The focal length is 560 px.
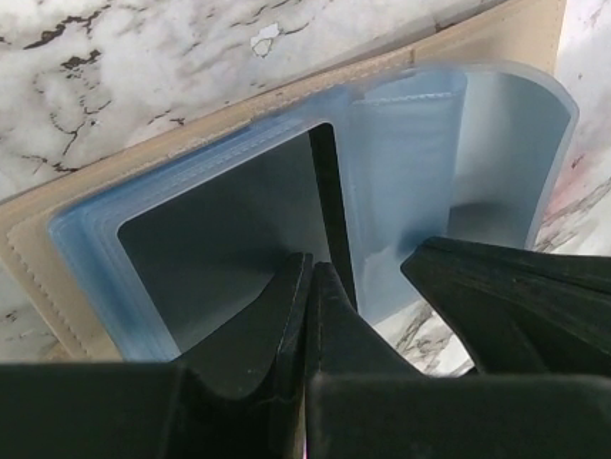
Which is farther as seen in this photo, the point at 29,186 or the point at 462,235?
the point at 462,235

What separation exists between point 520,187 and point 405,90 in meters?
0.047

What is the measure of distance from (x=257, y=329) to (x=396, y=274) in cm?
9.5

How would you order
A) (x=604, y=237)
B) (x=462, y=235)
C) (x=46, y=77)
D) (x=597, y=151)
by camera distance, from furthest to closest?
(x=604, y=237) → (x=597, y=151) → (x=462, y=235) → (x=46, y=77)

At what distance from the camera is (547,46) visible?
0.165m

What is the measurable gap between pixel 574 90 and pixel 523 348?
0.096 m

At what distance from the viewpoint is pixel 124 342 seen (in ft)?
0.447

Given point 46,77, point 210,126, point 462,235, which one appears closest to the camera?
point 46,77

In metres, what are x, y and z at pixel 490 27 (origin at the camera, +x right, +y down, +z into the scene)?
(0.050, -0.054, 0.146)

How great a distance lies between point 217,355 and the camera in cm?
8.4

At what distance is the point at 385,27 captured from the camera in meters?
0.133

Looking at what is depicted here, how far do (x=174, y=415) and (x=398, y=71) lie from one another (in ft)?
0.377

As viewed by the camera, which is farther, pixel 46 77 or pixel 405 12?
pixel 405 12

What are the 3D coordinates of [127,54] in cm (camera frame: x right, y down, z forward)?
(-3.4, -3.3, 10.6)

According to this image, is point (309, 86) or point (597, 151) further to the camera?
point (597, 151)

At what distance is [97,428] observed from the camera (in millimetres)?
32

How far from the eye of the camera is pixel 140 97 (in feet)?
0.370

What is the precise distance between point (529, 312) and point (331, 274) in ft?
0.185

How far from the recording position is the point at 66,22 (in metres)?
0.097

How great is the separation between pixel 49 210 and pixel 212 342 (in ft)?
0.168

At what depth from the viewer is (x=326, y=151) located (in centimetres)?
13.4

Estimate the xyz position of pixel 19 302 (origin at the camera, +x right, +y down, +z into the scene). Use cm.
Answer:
(-6.3, 1.6, 12.7)

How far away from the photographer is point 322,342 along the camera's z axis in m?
0.089
